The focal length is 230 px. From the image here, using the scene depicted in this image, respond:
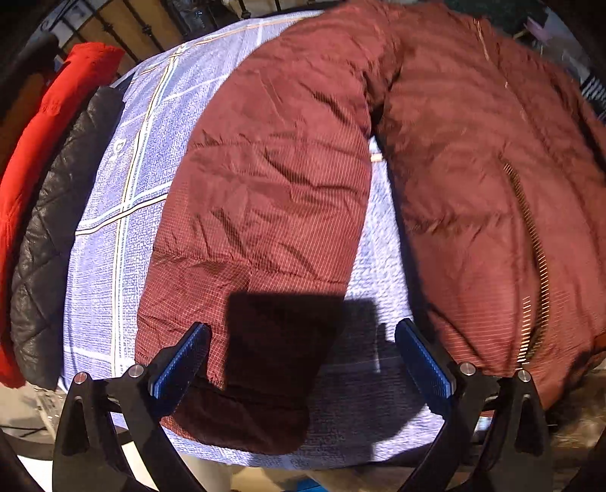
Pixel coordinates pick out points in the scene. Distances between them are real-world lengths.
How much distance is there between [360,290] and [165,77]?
1.303 ft

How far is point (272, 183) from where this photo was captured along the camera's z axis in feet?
0.45

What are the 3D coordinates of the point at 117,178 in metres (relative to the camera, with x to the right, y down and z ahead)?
(-0.238, -0.095, 0.211)

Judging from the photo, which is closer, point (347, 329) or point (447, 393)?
point (447, 393)

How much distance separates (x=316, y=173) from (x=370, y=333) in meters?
0.11

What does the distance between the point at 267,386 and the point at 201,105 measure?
0.28 m

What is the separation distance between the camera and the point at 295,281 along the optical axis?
12.9cm

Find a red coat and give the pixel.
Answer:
[49, 151]

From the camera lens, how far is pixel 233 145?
0.473 feet

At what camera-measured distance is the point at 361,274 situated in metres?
0.15

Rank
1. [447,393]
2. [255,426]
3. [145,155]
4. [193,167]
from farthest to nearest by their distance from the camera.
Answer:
[145,155] > [193,167] > [255,426] > [447,393]

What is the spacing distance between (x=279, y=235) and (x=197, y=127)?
0.391 ft

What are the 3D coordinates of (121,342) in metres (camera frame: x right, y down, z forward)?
(-0.192, 0.093, 0.172)

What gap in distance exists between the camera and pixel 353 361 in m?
0.14

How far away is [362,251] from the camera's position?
0.516 feet

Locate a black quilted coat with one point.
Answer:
(57, 234)

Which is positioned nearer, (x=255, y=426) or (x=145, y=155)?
(x=255, y=426)

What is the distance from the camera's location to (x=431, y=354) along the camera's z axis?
7.4 cm

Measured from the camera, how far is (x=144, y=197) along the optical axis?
19.8cm
